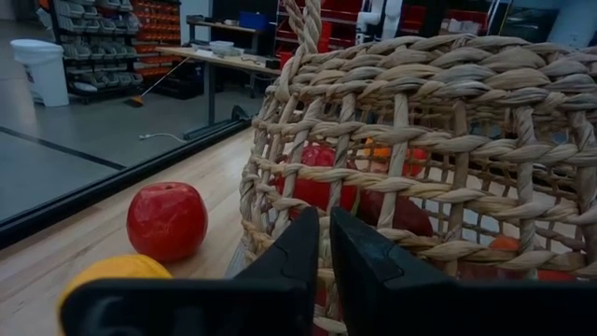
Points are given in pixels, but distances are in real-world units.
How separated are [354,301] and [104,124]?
3224mm

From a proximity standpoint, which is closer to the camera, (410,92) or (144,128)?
(410,92)

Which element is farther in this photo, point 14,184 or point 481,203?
point 14,184

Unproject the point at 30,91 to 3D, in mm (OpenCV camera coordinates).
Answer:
(-2743, -800, 3027)

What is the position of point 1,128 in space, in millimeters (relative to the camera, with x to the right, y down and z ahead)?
(-2352, -334, 2349)

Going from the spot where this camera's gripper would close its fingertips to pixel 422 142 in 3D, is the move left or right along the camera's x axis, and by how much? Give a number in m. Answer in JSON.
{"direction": "right", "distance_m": 0.033}

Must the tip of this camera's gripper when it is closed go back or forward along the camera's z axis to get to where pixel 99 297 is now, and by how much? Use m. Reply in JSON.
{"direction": "back", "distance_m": 0.077}

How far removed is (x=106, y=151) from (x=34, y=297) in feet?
7.563

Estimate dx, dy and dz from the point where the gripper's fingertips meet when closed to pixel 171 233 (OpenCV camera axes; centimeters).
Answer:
(-13.8, 4.3, 18.7)

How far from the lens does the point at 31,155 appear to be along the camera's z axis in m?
2.048

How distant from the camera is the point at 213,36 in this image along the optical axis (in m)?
3.876

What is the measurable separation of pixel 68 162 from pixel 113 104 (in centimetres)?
154.9

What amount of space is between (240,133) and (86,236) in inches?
18.09

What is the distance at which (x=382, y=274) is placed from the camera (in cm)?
6.2

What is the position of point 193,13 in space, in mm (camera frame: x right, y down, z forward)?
(-1385, -2028, 3863)

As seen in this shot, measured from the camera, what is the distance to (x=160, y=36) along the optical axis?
12.217ft

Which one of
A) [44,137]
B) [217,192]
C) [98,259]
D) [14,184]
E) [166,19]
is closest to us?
[98,259]

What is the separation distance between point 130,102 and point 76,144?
4.379ft

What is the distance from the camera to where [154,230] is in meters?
0.294

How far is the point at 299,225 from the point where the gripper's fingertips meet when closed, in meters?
0.025

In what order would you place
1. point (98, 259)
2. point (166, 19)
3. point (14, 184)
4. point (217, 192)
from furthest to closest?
point (166, 19)
point (14, 184)
point (217, 192)
point (98, 259)

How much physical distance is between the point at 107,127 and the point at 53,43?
3.491 ft

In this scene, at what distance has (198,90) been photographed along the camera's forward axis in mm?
3880

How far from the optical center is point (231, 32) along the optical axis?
3.853 metres

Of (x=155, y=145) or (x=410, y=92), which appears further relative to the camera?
(x=155, y=145)

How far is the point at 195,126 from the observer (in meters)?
3.014

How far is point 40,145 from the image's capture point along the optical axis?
87.14 inches
